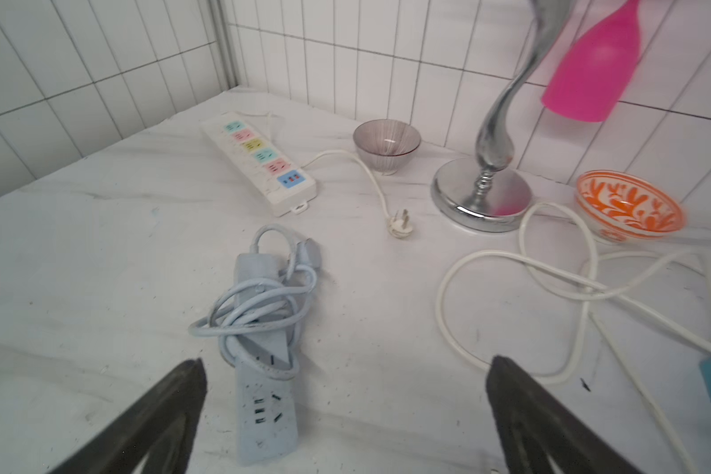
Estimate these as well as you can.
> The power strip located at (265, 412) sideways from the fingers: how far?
6.5 centimeters left
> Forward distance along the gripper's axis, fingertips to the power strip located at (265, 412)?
Around 8.5 centimeters
